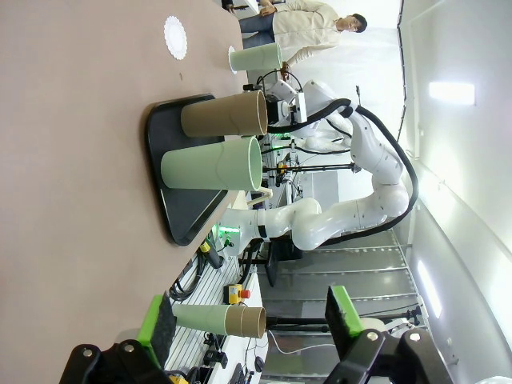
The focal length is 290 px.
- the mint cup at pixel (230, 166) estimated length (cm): 16.8
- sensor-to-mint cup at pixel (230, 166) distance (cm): 41.7
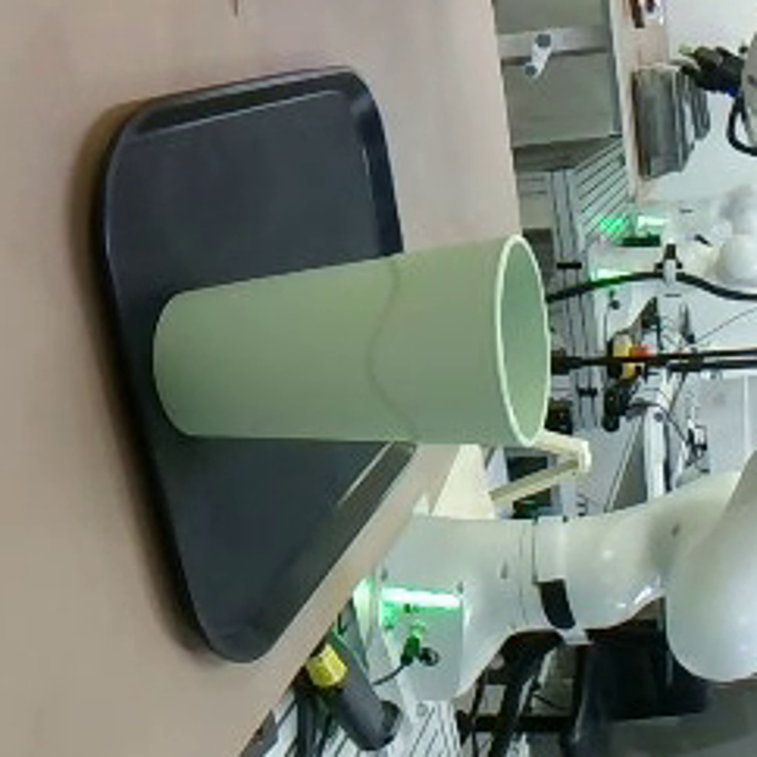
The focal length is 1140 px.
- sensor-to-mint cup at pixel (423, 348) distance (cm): 41.7
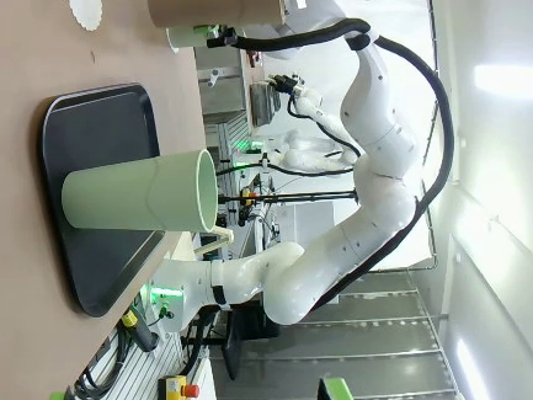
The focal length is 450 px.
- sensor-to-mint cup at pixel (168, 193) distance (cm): 41.7
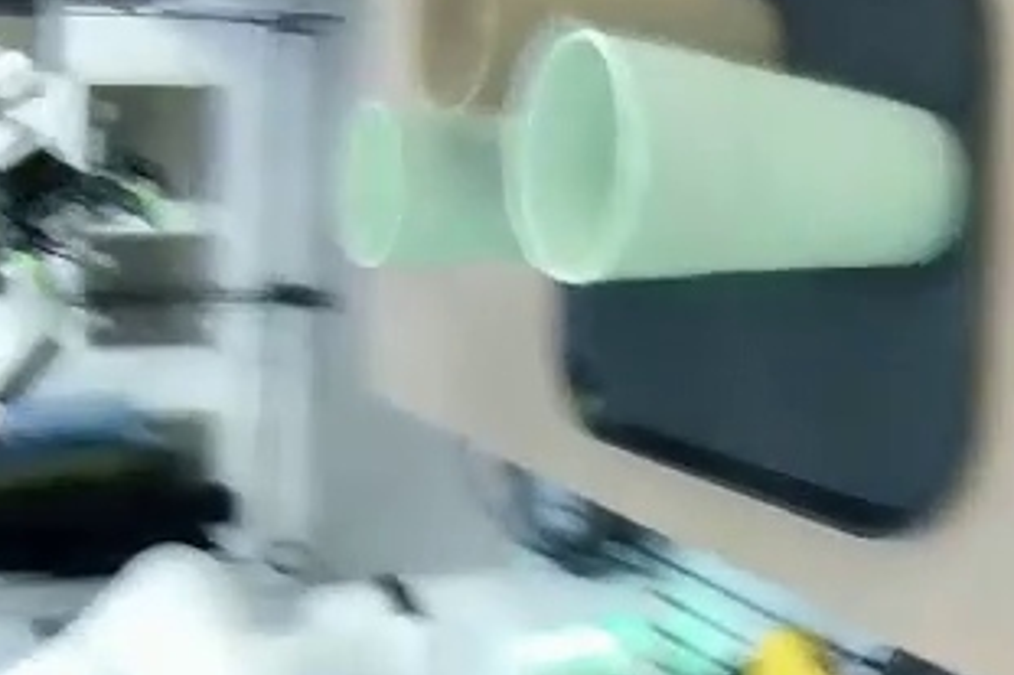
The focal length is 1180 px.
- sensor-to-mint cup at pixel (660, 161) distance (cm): 36.8
